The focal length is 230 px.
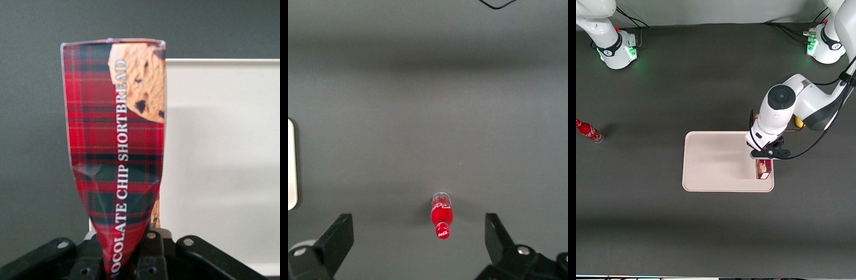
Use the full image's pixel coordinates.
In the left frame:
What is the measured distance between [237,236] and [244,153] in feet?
0.36

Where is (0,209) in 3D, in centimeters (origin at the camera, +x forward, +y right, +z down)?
(28.7, -17.5, 8.7)

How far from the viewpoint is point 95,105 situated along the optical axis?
82mm

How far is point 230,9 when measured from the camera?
27.3cm

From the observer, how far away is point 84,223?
288mm

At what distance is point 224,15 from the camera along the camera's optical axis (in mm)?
274

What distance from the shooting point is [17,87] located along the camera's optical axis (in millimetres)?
280

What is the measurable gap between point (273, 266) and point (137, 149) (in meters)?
0.31

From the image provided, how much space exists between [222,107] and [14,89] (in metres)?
0.26

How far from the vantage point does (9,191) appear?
11.25 inches

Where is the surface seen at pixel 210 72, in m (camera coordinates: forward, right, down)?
(0.276, 0.086, -0.083)

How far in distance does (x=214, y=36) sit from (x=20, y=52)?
0.24 m

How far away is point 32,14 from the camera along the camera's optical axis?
27.6 centimetres

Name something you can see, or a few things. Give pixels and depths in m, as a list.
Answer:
- tray (250,163): 0.281 m
- box (117,145): 0.083 m

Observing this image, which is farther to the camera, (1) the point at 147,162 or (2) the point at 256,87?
(2) the point at 256,87

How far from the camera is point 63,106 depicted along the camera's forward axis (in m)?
0.28

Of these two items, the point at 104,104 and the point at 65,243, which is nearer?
the point at 104,104

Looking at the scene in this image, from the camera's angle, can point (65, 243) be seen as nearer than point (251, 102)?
Yes
